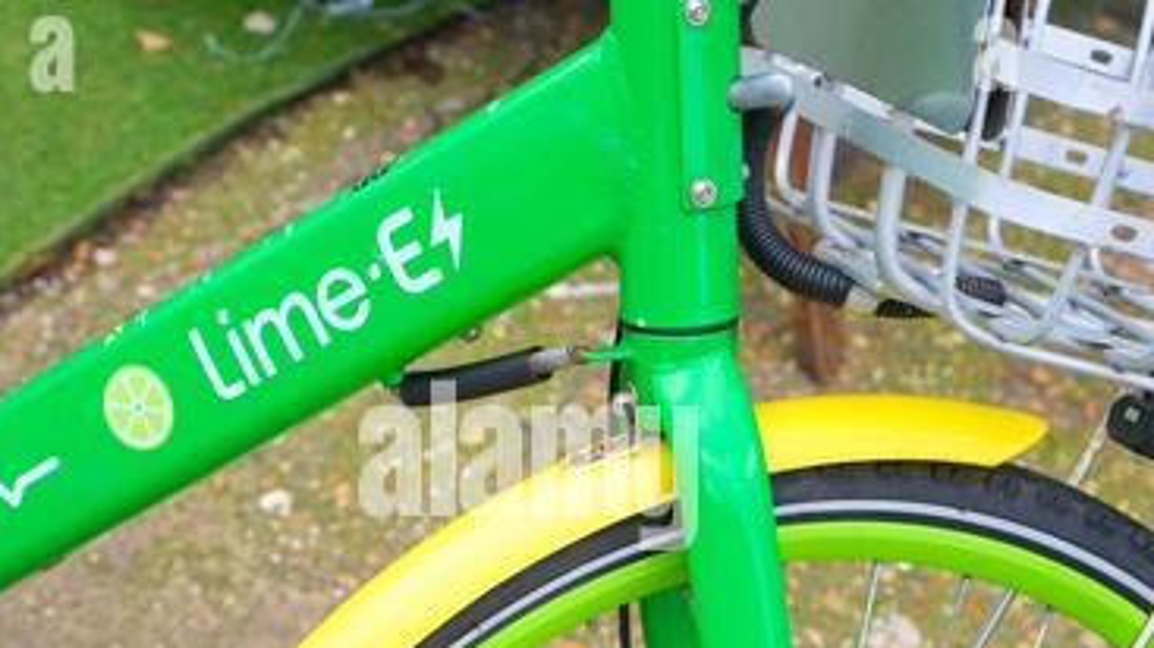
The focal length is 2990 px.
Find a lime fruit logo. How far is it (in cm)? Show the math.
Location: (139, 407)
Opposite edges: (127, 369), (152, 448)
Size in pixels = √((152 − 127)² + (448 − 369)²) = 83 px
Actual size ≈ 4.4 cm
Distance from the camera = focal length × actual size / size in pixels = 2990 × 4.4 / 83 = 158.5 cm
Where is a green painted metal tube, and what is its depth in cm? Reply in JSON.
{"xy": [740, 618], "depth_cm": 156.3}
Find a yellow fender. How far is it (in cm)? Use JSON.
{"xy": [466, 580], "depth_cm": 158.6}
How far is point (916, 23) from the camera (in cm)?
144.8
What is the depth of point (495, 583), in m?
1.59
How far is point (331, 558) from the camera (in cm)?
259.4
